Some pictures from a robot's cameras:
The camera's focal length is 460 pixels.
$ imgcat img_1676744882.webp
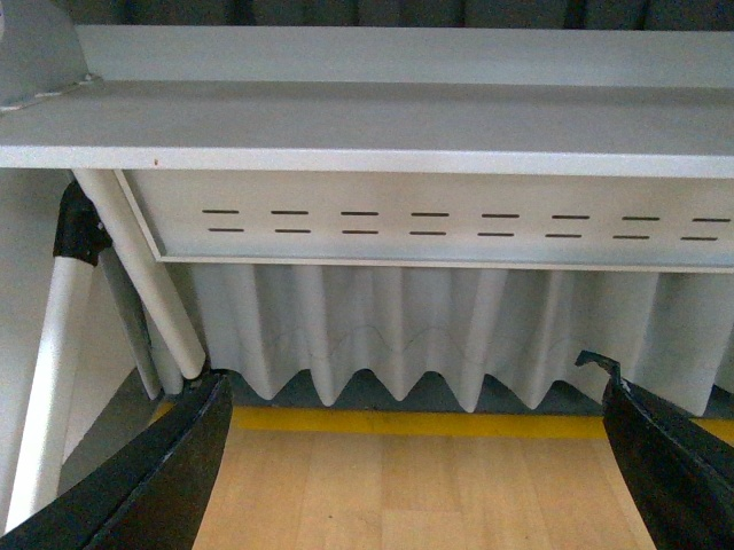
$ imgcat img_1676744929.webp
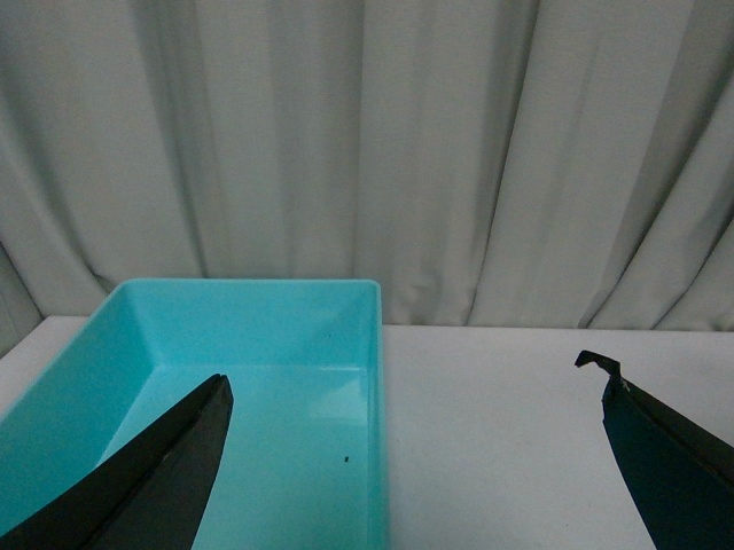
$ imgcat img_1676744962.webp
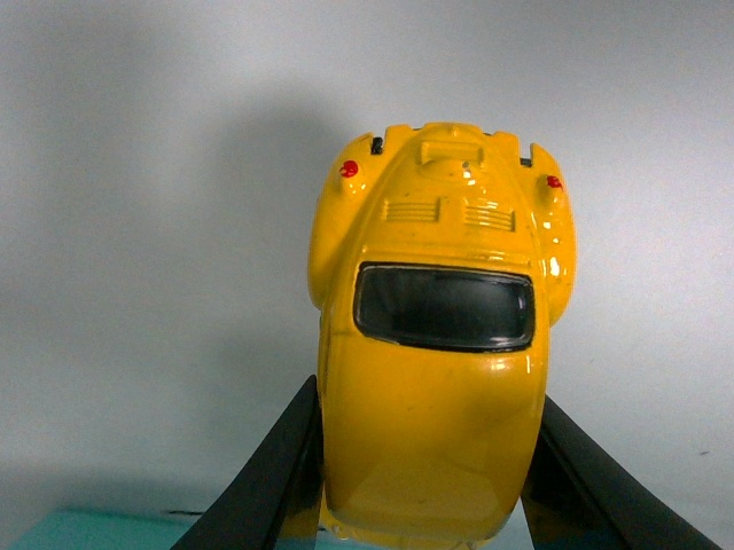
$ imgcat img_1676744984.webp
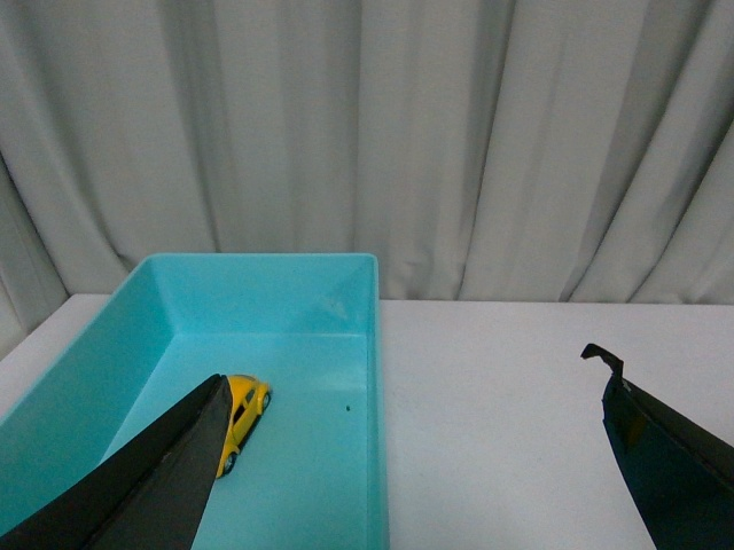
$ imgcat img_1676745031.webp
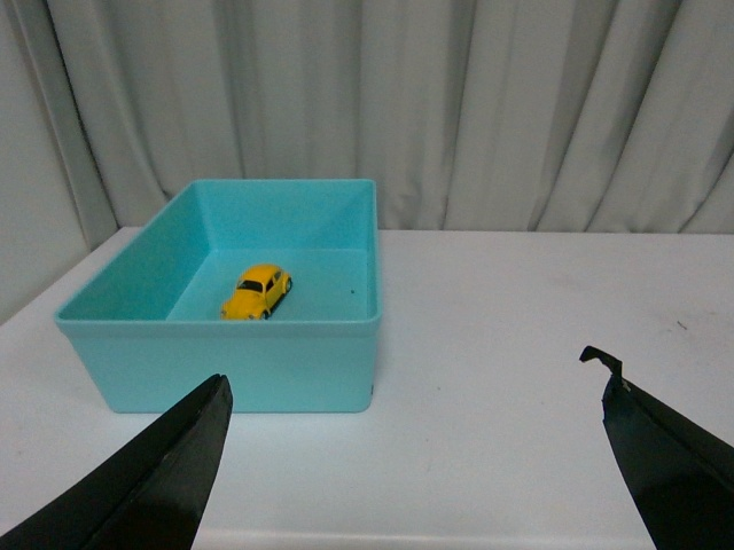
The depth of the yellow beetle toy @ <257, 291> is 0.498 m.
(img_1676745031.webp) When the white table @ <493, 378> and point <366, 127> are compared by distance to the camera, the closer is the white table @ <493, 378>.
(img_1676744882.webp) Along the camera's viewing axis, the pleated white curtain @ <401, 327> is 0.700 m out.
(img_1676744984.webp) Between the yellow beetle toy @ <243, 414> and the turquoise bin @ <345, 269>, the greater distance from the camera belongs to the turquoise bin.
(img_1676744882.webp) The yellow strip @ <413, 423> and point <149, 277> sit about 0.485 m from each other.
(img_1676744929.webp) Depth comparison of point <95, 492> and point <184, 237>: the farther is point <184, 237>.
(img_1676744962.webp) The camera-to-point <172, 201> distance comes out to 0.160 m.
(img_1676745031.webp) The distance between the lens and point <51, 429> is 0.393 m.
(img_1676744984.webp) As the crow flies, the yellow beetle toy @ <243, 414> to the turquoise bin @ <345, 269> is 0.166 m.
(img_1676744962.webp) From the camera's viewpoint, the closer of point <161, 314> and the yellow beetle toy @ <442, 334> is the yellow beetle toy @ <442, 334>.
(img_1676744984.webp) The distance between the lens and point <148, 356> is 0.451 m.
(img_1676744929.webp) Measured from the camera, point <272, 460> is 0.376 m away.
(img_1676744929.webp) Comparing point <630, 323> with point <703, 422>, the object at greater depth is point <630, 323>.
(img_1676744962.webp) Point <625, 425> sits 0.174 m from the camera.
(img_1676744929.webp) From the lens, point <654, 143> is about 0.406 m away.
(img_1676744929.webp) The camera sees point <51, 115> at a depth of 0.398 m.
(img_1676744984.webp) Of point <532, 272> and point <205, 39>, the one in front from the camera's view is point <205, 39>.
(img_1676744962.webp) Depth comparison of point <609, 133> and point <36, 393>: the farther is point <36, 393>.
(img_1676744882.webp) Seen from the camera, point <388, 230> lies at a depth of 0.575 m.
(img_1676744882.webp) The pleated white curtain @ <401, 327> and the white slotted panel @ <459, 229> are 0.196 m apart.
